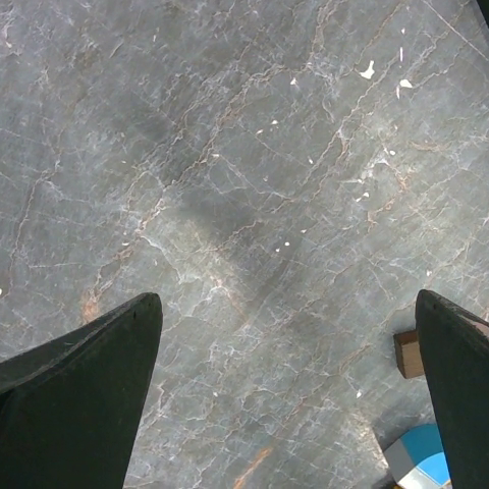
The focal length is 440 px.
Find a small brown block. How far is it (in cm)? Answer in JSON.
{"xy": [406, 345], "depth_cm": 31.2}
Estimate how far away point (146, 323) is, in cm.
13.3
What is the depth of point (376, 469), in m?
0.36
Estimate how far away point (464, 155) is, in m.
0.29
